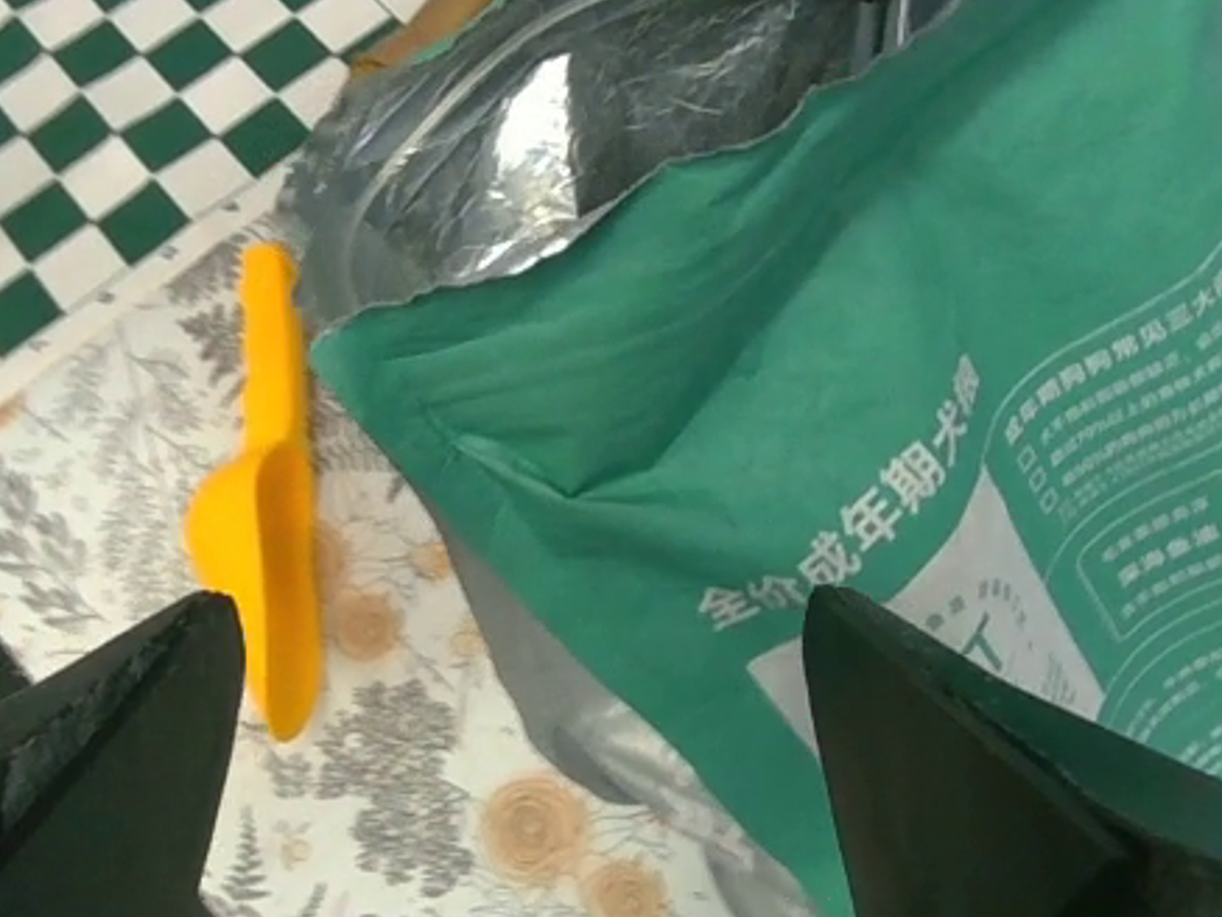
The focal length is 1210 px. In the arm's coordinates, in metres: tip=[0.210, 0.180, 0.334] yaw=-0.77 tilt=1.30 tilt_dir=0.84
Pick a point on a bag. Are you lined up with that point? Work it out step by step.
Bag: pixel (887, 362)
Where the gripper would land if lowered vertically: (644, 878)
Error right in the image: about 0.050 m
Error up in the image: about 0.037 m
Image right, in the arm's axes = (cos(yaw), sin(yaw)) = (cos(-0.77), sin(-0.77)) = (0.718, -0.696)
Image up, in the arm's axes = (-sin(yaw), cos(yaw)) = (0.696, 0.718)
Move = error right * image right + error up * image up = 0.050 * (0.718, -0.696) + 0.037 * (0.696, 0.718) = (0.062, -0.008) m
Target = tip + move = (0.210, 0.180) + (0.062, -0.008) = (0.272, 0.172) m
Distance to move = sqrt(0.062^2 + (-0.008)^2) = 0.063 m
Lined up (within 0.02 m)? 0.063 >= 0.02, so no
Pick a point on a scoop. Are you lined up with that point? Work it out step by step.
Scoop: pixel (255, 501)
Where the gripper would land if lowered vertically: (644, 878)
Error right in the image: about -0.139 m
Error up in the image: about 0.132 m
Image right, in the arm's axes = (cos(yaw), sin(yaw)) = (cos(-0.77), sin(-0.77)) = (0.718, -0.696)
Image up, in the arm's axes = (-sin(yaw), cos(yaw)) = (0.696, 0.718)
Move = error right * image right + error up * image up = -0.139 * (0.718, -0.696) + 0.132 * (0.696, 0.718) = (-0.008, 0.192) m
Target = tip + move = (0.210, 0.180) + (-0.008, 0.192) = (0.202, 0.372) m
Distance to move = sqrt((-0.008)^2 + 0.192^2) = 0.192 m
Lined up (within 0.02 m)? 0.192 >= 0.02, so no
